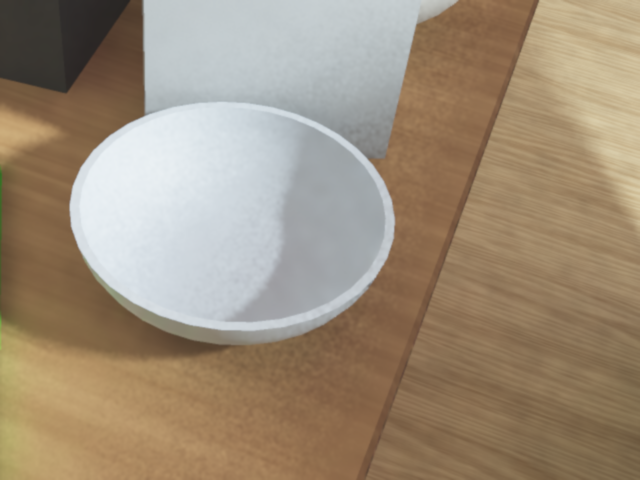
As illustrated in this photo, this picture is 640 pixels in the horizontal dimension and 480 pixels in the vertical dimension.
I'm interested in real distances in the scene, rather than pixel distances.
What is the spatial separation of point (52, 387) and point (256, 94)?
0.424 ft

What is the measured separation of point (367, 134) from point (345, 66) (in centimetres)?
3.5

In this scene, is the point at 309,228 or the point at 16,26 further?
the point at 16,26

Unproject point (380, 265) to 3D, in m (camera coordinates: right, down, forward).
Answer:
(0.019, 0.008, 0.295)

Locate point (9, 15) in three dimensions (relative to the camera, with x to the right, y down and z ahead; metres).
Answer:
(-0.120, -0.087, 0.361)

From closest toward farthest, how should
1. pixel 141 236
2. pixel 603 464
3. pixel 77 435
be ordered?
pixel 77 435, pixel 141 236, pixel 603 464

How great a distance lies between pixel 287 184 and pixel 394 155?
0.057 meters

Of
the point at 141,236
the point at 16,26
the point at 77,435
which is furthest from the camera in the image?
the point at 16,26

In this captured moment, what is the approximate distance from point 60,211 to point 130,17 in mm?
127

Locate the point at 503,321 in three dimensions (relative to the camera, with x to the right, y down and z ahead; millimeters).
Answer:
(231, 102, 1174)

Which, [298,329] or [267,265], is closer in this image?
[298,329]

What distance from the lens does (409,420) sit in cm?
105.5

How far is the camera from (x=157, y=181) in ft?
1.105

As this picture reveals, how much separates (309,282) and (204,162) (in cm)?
6.3

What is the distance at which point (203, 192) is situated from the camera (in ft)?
1.129

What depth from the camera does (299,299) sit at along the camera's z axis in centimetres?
31.6

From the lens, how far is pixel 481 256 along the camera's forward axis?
1.248m

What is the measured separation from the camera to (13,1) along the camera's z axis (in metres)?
0.356

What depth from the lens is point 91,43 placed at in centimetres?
39.7

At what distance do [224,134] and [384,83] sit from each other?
6.3 centimetres

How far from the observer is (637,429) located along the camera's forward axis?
1085 mm

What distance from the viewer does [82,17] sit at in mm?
380
